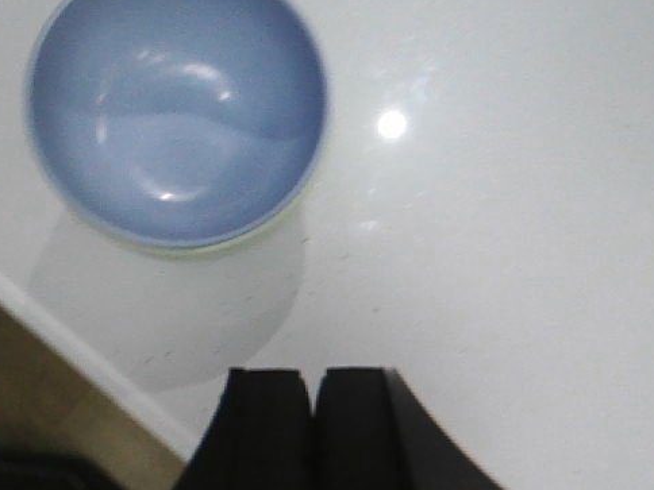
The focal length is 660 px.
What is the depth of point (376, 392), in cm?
10.8
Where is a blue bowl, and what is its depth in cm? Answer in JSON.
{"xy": [177, 103], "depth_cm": 35.7}
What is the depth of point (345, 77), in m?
0.396
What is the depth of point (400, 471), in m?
0.088
